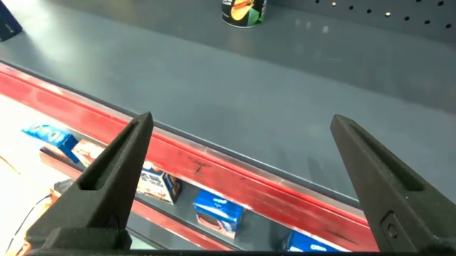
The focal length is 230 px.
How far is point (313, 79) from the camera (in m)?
0.277
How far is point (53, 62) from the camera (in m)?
0.282
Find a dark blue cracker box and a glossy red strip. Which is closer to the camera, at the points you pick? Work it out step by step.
Dark blue cracker box: at (219, 212), depth ≈ 42.5 cm
Glossy red strip: at (312, 217), depth ≈ 20.4 cm
Compare the depths: 20.4 < 42.5
Answer: glossy red strip
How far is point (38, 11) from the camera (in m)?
0.354
